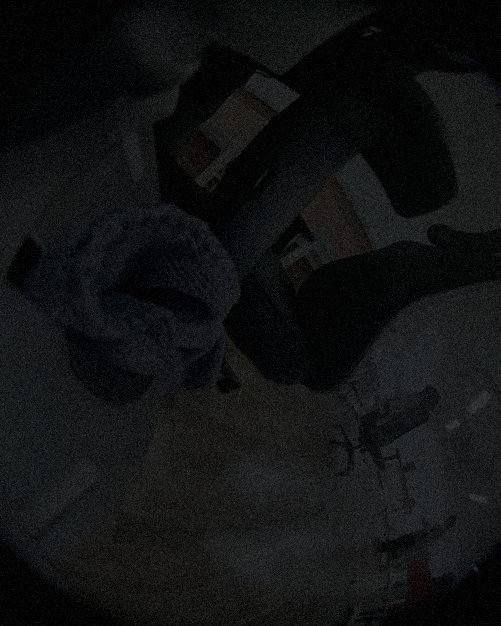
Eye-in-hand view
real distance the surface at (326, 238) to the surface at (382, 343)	1.86 m
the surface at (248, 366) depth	0.86 m
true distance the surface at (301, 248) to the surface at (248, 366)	0.77 m
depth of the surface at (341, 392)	2.38 m
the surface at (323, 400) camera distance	1.67 m
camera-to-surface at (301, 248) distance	0.81 m
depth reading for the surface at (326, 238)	1.42 m
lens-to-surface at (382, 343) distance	1.88 m
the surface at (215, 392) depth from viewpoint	0.58 m
